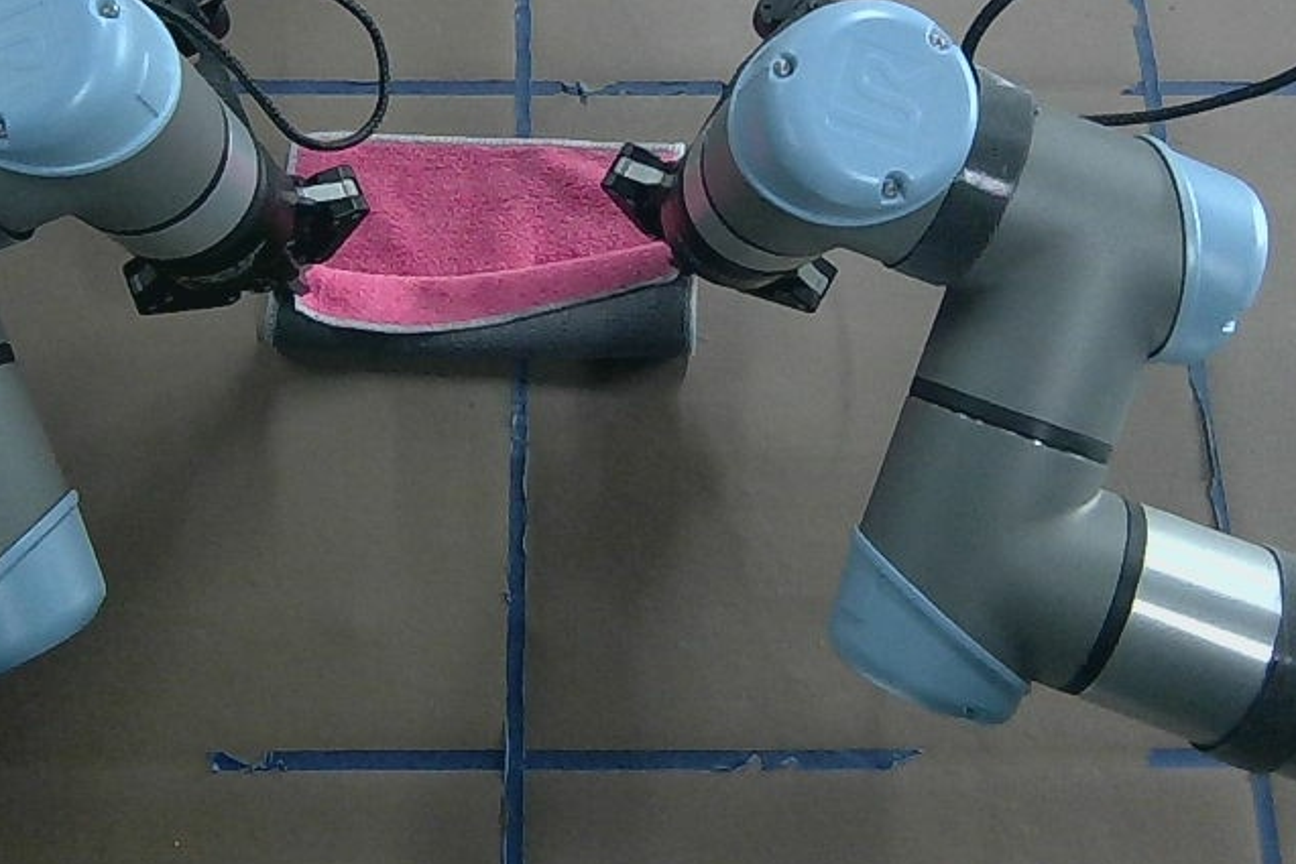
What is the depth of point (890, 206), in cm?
48.1
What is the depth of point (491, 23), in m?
0.912
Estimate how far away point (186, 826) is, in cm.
74.0
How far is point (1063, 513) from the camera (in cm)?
49.8
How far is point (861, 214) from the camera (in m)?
0.489
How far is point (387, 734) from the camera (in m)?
0.760
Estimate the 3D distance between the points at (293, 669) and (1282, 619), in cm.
49.1
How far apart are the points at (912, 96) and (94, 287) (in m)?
0.551
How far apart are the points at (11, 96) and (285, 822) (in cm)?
44.5
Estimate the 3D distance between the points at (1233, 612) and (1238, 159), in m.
0.484
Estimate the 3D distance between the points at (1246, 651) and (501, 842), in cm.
40.3
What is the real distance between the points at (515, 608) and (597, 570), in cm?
5.0
